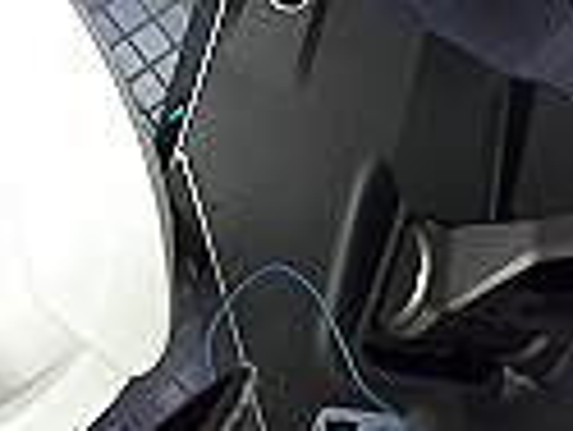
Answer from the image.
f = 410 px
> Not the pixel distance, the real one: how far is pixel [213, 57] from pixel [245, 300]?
Approximately 23.6 cm.
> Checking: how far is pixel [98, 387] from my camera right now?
The depth is 28.0 cm.
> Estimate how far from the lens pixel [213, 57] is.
39.7 cm or so.
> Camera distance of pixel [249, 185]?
Somewhere near 41.0 cm.
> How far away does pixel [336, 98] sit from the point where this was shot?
It's about 44.2 cm away.
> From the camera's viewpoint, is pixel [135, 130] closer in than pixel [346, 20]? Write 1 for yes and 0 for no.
1
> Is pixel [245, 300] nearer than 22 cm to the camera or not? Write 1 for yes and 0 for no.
0
